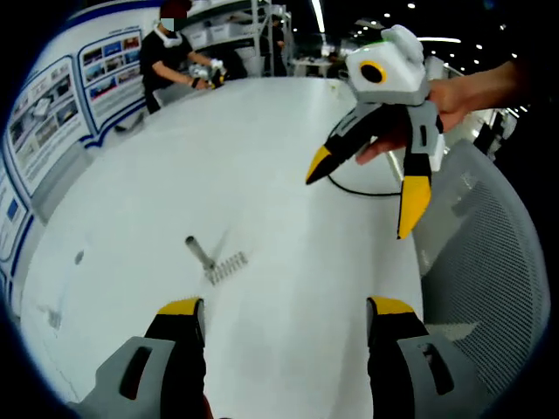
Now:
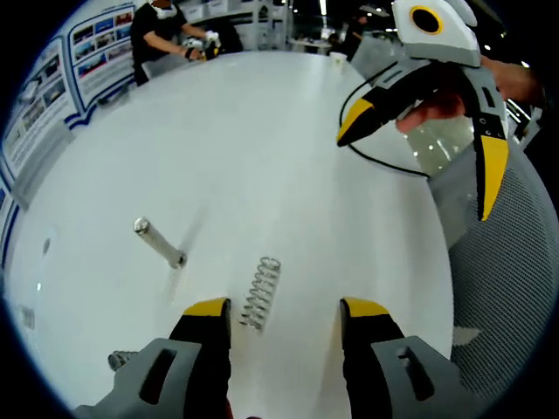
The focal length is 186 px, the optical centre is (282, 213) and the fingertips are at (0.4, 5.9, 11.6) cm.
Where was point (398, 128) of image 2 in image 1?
[358, 162]
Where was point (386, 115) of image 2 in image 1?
[342, 157]
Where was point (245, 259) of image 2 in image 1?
[268, 265]
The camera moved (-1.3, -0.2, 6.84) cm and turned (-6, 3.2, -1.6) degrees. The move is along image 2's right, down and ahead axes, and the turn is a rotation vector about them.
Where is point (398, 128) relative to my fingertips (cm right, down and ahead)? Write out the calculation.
Same point in image 1: (358, 162)
Lens distortion: too large to triangulate
Depth by eye ≈ 14.3 cm
Right of the camera ≈ 11.5 cm
Down from the camera ≈ -8.4 cm
From the fingertips = (right, down, depth) - fingertips = (11.5, -8.4, 14.3) - (0.4, 5.9, 11.6) = (11.1, -14.3, 2.7) cm
If I closed now, would that point be between the fingertips? no
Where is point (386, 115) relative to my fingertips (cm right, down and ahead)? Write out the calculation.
Same point in image 1: (342, 157)
Lens distortion: too large to triangulate
Depth by eye ≈ 12.1 cm
Right of the camera ≈ 8.6 cm
Down from the camera ≈ -8.1 cm
From the fingertips = (right, down, depth) - fingertips = (8.6, -8.1, 12.1) - (0.4, 5.9, 11.6) = (8.2, -14.0, 0.5) cm
If I closed now, would that point be between the fingertips? no
